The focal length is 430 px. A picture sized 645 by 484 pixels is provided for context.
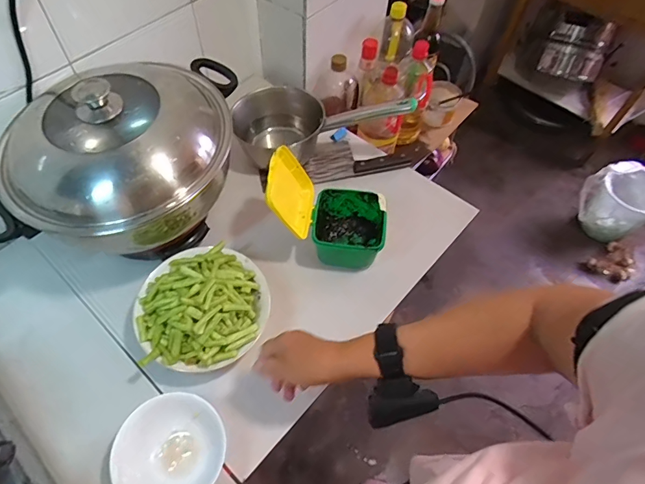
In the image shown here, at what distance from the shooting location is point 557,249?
4.955 ft

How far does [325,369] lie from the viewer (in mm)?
468

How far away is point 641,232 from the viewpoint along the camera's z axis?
1570 millimetres

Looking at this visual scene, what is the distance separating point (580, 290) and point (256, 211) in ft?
1.734

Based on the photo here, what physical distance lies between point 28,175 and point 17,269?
0.244 meters

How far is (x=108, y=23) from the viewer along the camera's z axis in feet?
2.535

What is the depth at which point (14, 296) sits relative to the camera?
671mm

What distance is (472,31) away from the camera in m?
1.878

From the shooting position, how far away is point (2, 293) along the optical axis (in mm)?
673

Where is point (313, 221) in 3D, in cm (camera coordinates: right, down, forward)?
(-1.6, -3.2, 67.8)

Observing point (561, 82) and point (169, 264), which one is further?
point (561, 82)

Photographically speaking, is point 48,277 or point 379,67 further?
point 379,67

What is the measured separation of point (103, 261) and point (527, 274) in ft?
4.513

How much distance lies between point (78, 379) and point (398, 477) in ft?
2.968

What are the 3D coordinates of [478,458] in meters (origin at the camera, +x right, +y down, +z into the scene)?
(0.104, 0.145, 0.292)

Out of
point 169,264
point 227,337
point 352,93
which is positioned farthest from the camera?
point 352,93

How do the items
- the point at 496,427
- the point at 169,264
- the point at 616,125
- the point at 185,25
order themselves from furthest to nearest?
the point at 616,125 > the point at 496,427 > the point at 185,25 > the point at 169,264

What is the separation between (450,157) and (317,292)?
77.9cm

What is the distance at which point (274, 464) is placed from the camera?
1.150 metres

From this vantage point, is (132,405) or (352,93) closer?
(132,405)

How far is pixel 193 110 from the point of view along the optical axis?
0.604 meters

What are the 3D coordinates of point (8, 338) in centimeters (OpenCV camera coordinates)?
(-48.1, 14.8, 63.0)

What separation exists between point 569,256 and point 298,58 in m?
1.167
